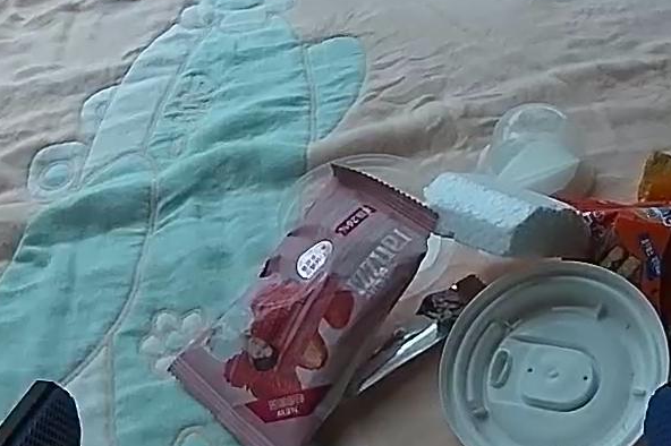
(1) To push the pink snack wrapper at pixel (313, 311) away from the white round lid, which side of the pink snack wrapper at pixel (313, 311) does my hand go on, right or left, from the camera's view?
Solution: right
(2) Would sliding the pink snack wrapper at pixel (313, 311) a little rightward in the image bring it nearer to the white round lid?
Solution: yes
